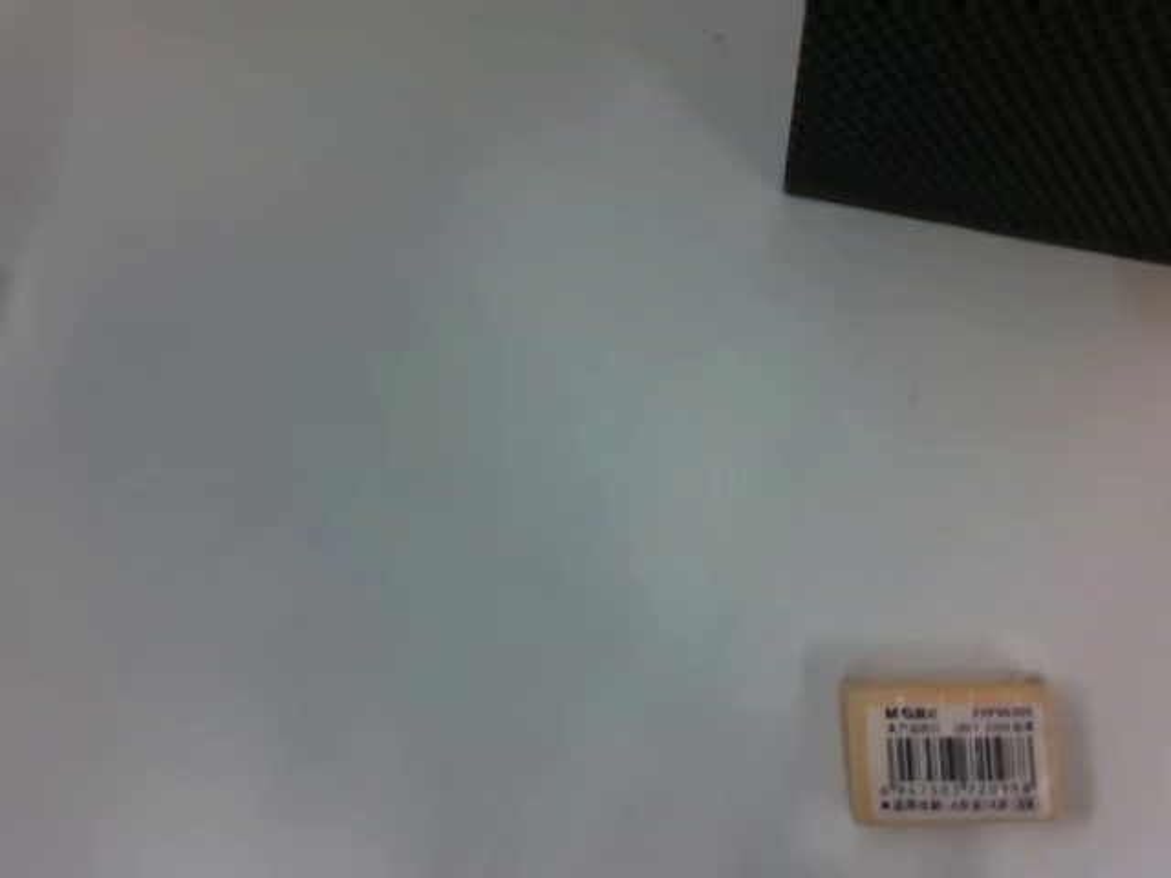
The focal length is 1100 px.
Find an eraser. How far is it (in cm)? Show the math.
Location: (946, 747)
Edge pixels: (847, 751), (1059, 746)
Span in the image = √((1059 − 847)² + (751 − 746)²) = 212 px
Real span ≈ 3.2 cm
Depth = focal length × real span / span in the image = 1100 × 3.2 / 212 = 16.6 cm
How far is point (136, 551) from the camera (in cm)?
20.8
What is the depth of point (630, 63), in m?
0.209
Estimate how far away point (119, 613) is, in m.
0.206
